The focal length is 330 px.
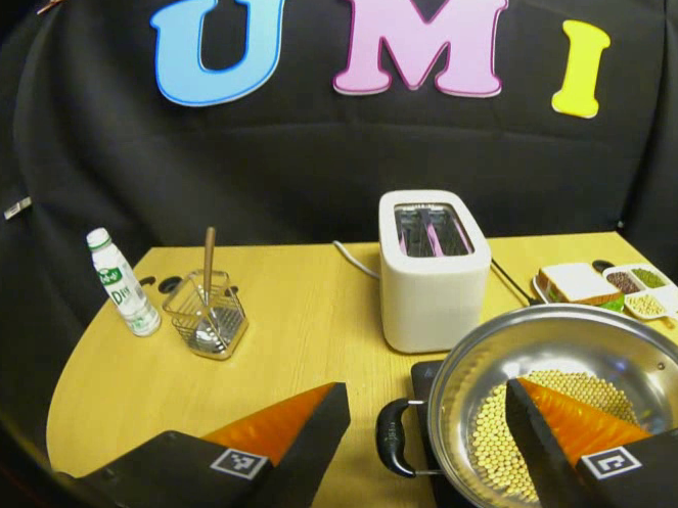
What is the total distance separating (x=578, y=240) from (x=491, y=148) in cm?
32.2

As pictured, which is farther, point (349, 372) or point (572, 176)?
point (572, 176)

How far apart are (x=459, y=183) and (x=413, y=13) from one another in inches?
18.72

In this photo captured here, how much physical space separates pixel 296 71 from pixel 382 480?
0.779m

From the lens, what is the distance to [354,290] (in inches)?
22.48

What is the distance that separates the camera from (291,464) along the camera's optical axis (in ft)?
0.288

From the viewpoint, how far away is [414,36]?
53.8 cm

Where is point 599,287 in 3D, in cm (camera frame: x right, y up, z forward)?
(37.3, -6.3, 37.2)

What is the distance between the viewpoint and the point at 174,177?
712 millimetres

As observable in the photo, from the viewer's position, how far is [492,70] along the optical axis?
1.866ft

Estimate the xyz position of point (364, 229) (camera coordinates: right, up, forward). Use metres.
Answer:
(0.062, 0.069, 0.823)

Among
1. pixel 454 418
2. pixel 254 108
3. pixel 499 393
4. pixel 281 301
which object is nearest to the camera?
pixel 454 418

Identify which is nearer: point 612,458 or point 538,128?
point 612,458

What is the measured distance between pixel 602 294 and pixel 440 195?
30.3cm

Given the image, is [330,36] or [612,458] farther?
[330,36]

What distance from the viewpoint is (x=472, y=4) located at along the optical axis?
472mm

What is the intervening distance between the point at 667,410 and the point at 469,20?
2.738 feet

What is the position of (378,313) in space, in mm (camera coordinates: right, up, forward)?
(60, -106, 515)

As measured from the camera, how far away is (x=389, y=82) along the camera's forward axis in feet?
1.988

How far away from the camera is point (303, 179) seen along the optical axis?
0.742 m

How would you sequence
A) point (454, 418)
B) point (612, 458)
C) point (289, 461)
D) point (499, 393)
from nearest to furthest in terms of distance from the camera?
point (612, 458)
point (289, 461)
point (454, 418)
point (499, 393)

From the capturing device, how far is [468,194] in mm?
760

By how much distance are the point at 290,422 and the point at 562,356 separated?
0.294 m
